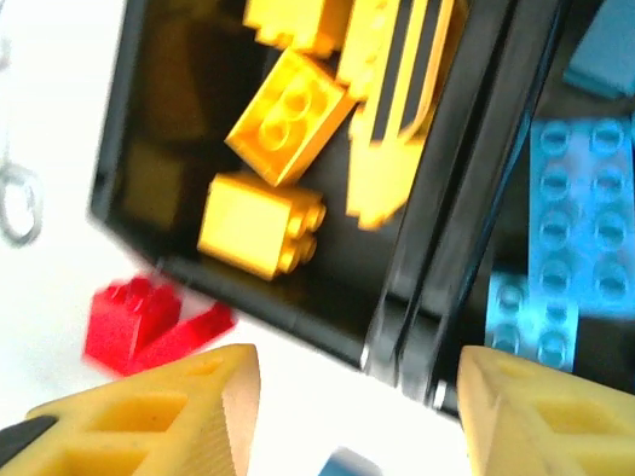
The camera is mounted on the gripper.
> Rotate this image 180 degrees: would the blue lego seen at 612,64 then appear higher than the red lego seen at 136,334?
no
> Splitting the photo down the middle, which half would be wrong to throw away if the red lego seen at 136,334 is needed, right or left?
left
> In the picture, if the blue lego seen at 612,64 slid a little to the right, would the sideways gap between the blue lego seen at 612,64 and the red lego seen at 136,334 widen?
yes
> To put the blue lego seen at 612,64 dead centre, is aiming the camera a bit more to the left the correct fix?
no
